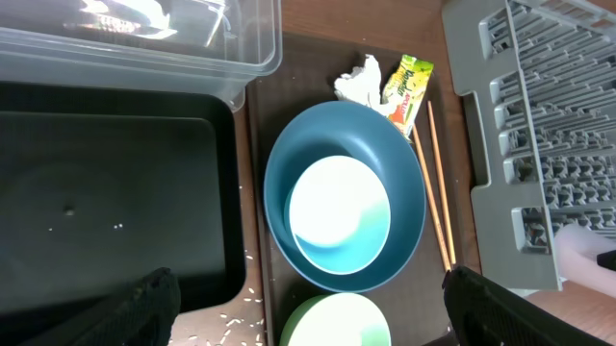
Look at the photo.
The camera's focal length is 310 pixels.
**Question:** Nearer to the end effector: the black tray near <120, 191> or the bowl near <339, 128>?
**Answer:** Closest is the black tray.

